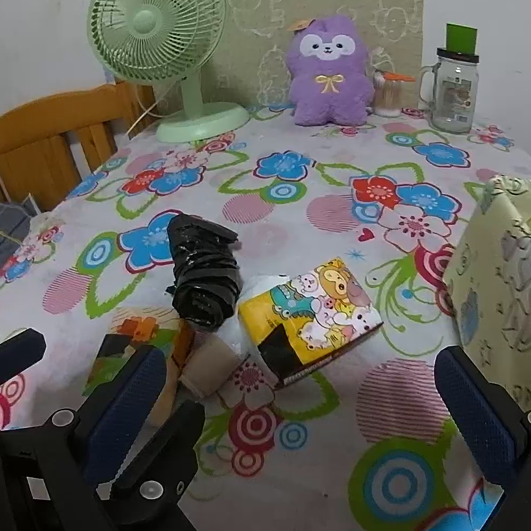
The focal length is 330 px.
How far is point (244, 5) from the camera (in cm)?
47.8
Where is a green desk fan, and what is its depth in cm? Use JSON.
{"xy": [156, 17], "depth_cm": 31.5}
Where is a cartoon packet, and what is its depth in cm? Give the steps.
Pixel: (309, 319)
Opposite edges: (290, 279), (330, 360)
Apparent size = √((330 − 290)² + (360 − 279)²) = 90 px
Physical size ≈ 5.1 cm
Distance from the camera = focal length × physical size / apparent size = 330 × 5.1 / 90 = 18.7 cm
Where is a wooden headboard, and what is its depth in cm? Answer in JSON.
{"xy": [37, 154], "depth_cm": 66.1}
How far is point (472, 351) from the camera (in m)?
0.160
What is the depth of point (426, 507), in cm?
11.7
